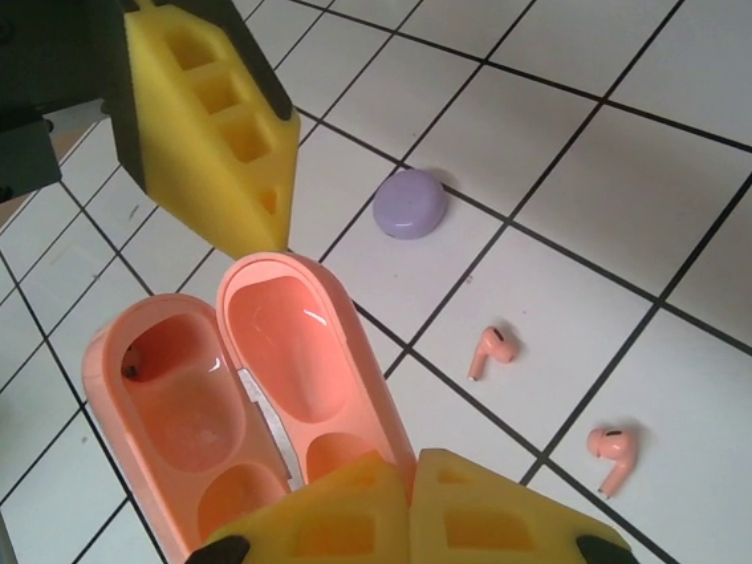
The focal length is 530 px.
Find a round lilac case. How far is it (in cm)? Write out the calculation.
Position in the image: (409, 203)
Opposite edges: (373, 204), (446, 204)
Span in the image = 446 - 373 = 73 px
Physical span ~ 5.0 cm
Distance = focal length * physical span / span in the image = 530 * 5.0 / 73 = 36.3 cm
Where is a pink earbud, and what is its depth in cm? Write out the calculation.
Position in the image: (616, 445)
Opposite edges: (612, 429), (612, 495)
Span in the image = 495 - 429 = 66 px
Physical span ~ 3.1 cm
Distance = focal length * physical span / span in the image = 530 * 3.1 / 66 = 24.9 cm
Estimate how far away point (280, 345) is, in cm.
9.2
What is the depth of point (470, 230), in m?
0.334
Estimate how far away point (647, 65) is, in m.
0.329
